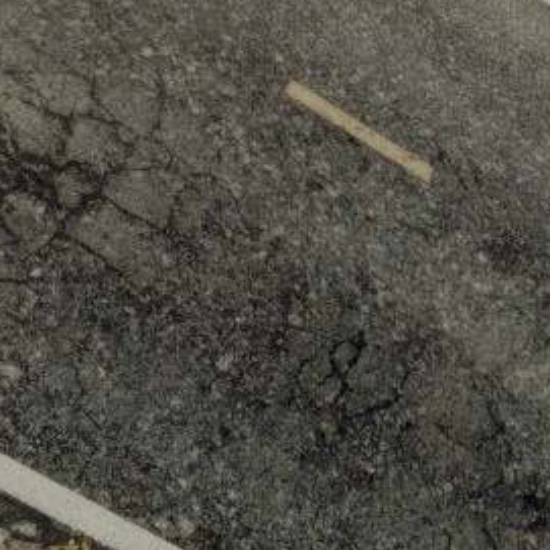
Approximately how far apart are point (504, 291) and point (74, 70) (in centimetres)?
400

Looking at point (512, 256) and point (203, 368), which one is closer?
point (203, 368)

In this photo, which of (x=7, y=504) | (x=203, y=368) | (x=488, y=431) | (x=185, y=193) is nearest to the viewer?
(x=7, y=504)

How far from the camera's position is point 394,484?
15.7ft

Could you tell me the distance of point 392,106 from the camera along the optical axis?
234 inches

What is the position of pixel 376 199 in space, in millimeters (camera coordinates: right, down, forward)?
(848, -661, 5494)

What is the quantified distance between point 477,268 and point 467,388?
1052mm

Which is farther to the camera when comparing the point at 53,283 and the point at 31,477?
the point at 53,283

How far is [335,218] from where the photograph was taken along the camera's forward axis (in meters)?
5.27

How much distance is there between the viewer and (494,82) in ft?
21.9

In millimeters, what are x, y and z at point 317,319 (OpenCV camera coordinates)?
(307, 303, 4928)

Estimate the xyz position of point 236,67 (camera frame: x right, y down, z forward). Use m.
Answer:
(-0.33, -1.79, 5.36)

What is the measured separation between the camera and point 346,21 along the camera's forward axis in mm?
6105

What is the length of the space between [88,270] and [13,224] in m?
0.59

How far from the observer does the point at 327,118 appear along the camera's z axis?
18.3ft

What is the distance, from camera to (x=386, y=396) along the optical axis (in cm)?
496

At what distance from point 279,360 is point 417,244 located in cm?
165

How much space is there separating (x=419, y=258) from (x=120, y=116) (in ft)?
8.79

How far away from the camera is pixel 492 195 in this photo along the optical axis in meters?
6.04

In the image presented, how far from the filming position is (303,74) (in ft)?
18.5

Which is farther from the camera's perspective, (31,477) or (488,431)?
(488,431)

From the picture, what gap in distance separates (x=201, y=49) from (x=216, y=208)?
4.81 ft

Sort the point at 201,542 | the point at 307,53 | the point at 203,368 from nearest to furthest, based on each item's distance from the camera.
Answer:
the point at 201,542 → the point at 203,368 → the point at 307,53
